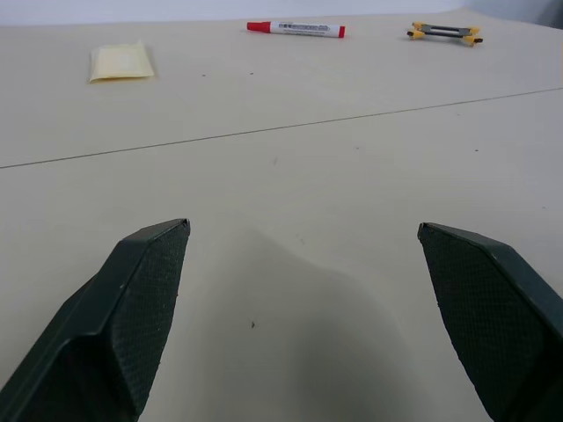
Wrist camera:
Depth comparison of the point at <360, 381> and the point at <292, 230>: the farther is the point at <292, 230>.
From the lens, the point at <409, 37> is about 46.9 cm away.
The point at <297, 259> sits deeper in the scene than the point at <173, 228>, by 4.5 cm.
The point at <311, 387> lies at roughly 9.6 cm from the camera.
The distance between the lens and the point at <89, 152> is 20.6 cm.
